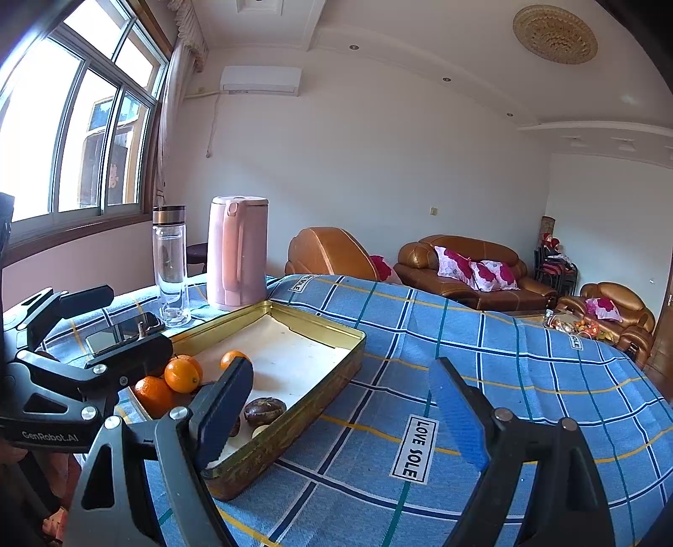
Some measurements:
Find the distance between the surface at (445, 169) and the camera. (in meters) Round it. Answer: 2.7
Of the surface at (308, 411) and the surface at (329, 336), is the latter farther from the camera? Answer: Yes
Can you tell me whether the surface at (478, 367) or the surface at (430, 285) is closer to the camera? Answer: surface at (478, 367)
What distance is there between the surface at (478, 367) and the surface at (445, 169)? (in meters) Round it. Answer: 3.0
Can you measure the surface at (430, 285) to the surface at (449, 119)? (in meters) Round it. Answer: 2.2
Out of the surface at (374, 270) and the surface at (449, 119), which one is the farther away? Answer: surface at (449, 119)
